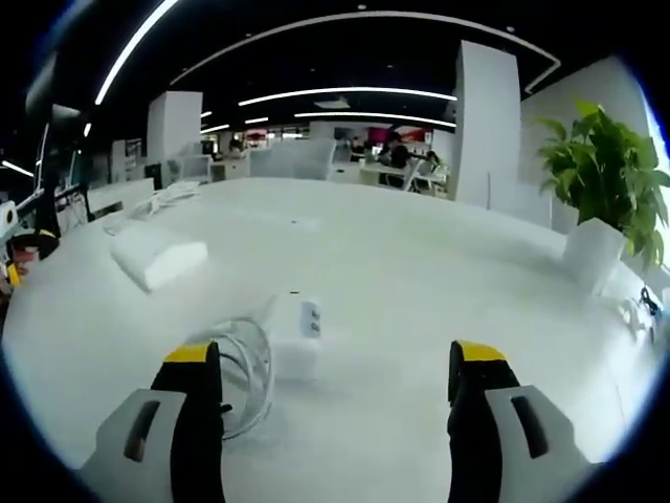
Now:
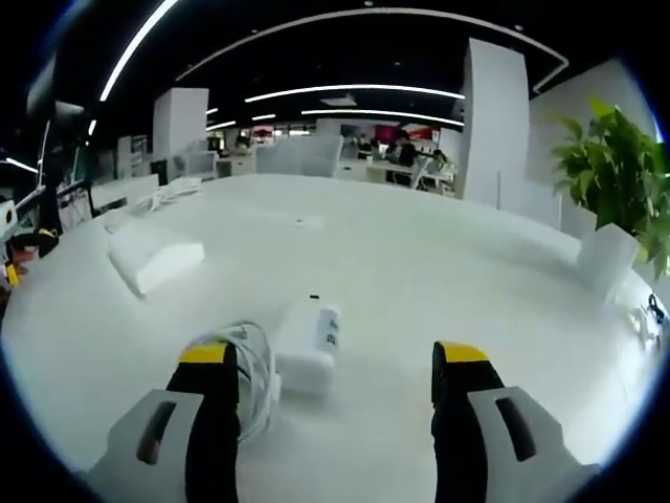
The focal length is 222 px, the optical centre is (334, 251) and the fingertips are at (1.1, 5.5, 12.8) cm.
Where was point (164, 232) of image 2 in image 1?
[166, 233]
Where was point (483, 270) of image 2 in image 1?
[470, 267]
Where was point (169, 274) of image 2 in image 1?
[174, 271]
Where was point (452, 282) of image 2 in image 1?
[441, 278]
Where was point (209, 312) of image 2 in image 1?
[213, 306]
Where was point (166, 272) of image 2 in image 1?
[172, 270]
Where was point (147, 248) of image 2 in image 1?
[152, 248]
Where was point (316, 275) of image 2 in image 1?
[312, 273]
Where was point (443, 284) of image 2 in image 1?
[432, 281]
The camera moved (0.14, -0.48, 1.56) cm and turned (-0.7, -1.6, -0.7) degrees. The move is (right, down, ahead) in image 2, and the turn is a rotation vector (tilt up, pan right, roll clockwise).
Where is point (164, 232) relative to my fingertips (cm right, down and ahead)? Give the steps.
In image 1: (166, 233)
Lens distortion: significant, but it mostly cancels in the depth
Corrected for the turn = (166, 233) rotated by (0.7, 1.6, 0.7) degrees = (176, 229)
Disparity in x = 176 − 164 = 12 px
Pixels from centre = 176 − 334 = -158 px
Depth = (focal length × move right − pixels from centre × move ahead) / disparity = (222 × 0.14 − (-158) × 1.56) / 12 = (31.08 − (-246.48)) / 12 = 277.56 / 12 = 23.1 cm
Right of the camera ≈ -22.6 cm
Down from the camera ≈ -2.5 cm
From the fingertips = (right, down, depth) − fingertips = (-22.6, -2.5, 23.1) − (1.1, 5.5, 12.8) = (-23.7, -8.0, 10.3) cm
Is that point where the fingertips would close? no
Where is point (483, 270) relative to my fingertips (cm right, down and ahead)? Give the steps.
In image 1: (470, 267)
Lens distortion: too large to triangulate
Estimated depth ≈ 24.0 cm
Right of the camera ≈ 19.3 cm
Down from the camera ≈ 2.6 cm
From the fingertips = (right, down, depth) − fingertips = (19.3, 2.6, 24.0) − (1.1, 5.5, 12.8) = (18.2, -2.9, 11.2) cm
Is that point where the fingertips would close? no
